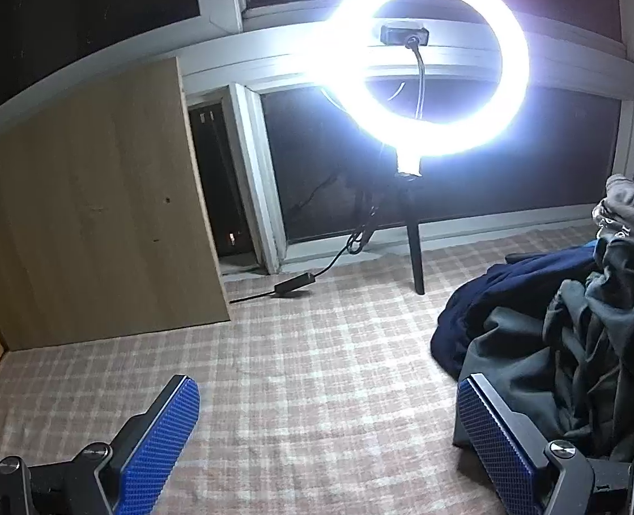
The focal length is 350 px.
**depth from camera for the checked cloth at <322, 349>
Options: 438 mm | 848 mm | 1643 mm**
438 mm

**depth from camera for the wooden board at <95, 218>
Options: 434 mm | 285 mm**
434 mm

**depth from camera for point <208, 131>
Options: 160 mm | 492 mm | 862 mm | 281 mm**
492 mm

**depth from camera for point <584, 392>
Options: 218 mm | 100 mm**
218 mm

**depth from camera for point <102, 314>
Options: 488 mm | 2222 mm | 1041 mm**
488 mm

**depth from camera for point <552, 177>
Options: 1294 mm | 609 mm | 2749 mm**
609 mm

